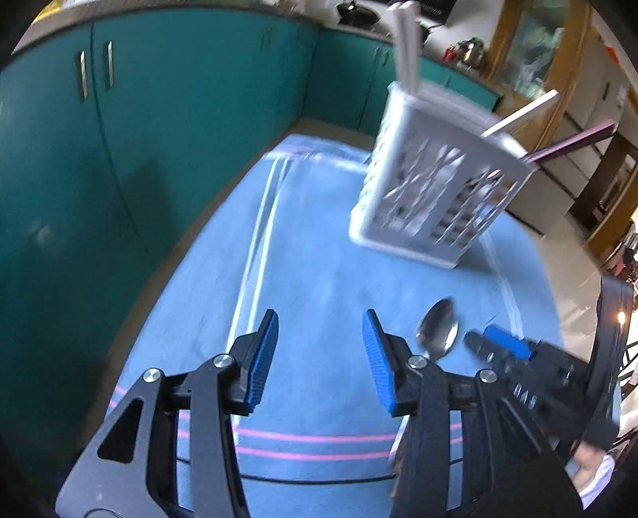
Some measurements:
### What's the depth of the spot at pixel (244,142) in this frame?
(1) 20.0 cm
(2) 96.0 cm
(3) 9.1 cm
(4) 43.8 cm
2

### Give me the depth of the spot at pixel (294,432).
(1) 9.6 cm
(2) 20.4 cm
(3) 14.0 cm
3

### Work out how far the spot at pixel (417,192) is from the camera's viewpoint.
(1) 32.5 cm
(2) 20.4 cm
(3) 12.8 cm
2

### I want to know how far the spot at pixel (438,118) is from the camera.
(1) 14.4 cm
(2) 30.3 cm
1

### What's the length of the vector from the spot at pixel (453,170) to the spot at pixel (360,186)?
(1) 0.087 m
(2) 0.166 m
2

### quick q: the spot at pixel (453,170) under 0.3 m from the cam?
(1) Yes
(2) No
1

